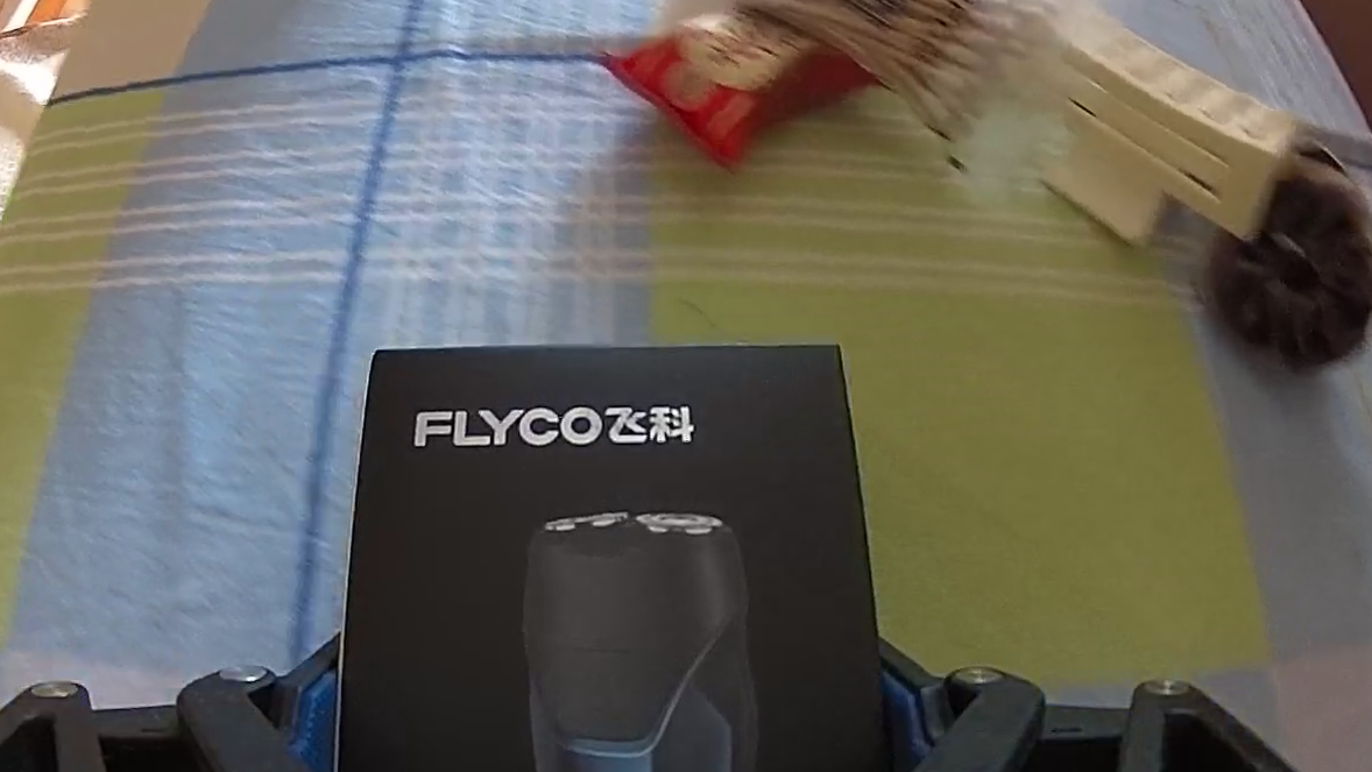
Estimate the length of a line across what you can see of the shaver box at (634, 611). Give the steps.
True size: about 7.6 cm
Opposite edges: (345, 614), (872, 609)
Size in pixels = sqrt((872 - 345)^2 + (614 - 609)^2) = 527 px
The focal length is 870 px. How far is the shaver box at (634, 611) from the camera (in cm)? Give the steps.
Depth = focal length * true size / size in pixels = 870 * 7.6 / 527 = 12.5 cm
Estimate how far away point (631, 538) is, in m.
0.122
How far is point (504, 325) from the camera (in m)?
0.197
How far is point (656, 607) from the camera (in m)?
0.117
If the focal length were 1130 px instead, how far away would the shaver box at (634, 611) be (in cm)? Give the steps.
Depth = focal length * true size / size in pixels = 1130 * 7.6 / 527 = 16.3 cm
